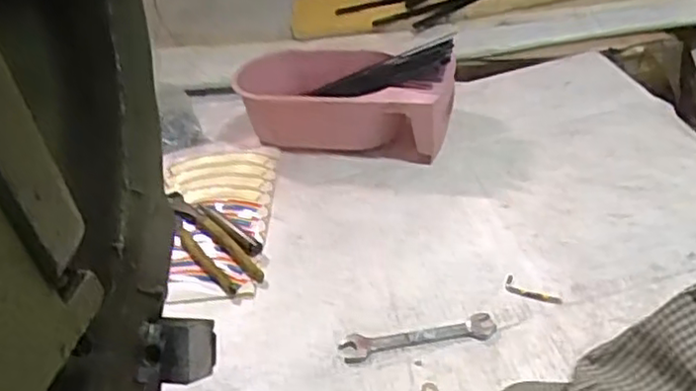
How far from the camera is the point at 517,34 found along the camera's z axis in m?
1.058

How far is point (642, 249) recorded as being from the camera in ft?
2.253

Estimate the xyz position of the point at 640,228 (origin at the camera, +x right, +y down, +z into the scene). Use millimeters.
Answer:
(308, 35, 705)

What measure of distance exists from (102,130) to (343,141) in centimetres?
64.0

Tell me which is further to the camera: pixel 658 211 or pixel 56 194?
pixel 658 211

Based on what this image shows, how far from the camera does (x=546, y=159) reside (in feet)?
2.672

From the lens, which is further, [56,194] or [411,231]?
[411,231]

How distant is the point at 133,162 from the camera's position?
21.2 cm

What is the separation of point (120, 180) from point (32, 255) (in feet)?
0.163

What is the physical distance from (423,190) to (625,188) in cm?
23.1

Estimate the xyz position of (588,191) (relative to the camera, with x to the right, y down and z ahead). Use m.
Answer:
(0.277, -0.005, 0.772)

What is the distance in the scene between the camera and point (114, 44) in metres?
0.204

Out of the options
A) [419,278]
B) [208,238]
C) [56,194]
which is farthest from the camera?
[208,238]

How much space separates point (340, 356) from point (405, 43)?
58.6 cm

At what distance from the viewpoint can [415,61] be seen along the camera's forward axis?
0.832m

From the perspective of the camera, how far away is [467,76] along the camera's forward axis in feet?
3.269

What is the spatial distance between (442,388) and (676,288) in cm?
26.1

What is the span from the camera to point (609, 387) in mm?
338

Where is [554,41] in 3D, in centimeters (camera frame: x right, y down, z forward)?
(31.7, -23.7, 103.2)

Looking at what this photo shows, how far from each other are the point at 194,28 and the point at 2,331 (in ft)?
3.200

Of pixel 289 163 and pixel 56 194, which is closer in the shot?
pixel 56 194

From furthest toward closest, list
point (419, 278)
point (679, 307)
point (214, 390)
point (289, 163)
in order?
point (289, 163)
point (419, 278)
point (214, 390)
point (679, 307)

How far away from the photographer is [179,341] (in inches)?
8.92
